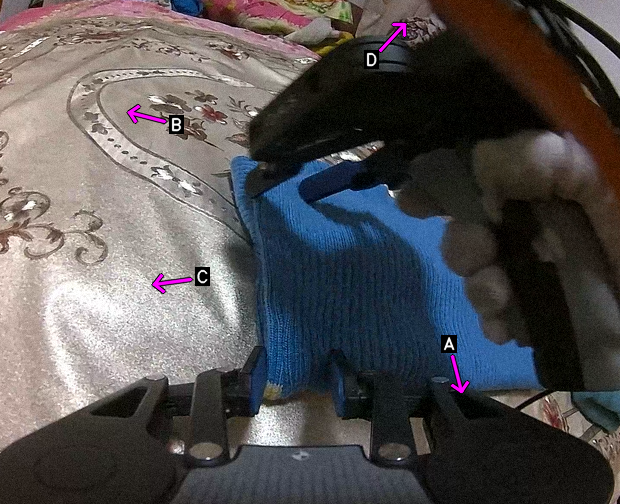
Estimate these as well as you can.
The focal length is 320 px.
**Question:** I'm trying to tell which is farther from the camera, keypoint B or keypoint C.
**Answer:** In this photo, of keypoint B and keypoint C, the more distant one is keypoint B.

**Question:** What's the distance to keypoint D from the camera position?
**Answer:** The z-distance from the camera to keypoint D is 153.7 cm.

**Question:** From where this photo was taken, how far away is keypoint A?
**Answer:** From the lens, keypoint A is about 8.2 cm away.

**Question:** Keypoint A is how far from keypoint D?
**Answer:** Keypoint D and keypoint A sit about 211.3 cm from each other.

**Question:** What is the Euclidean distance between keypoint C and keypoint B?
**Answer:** The straight-line distance between keypoint C and keypoint B is 19.5 cm.

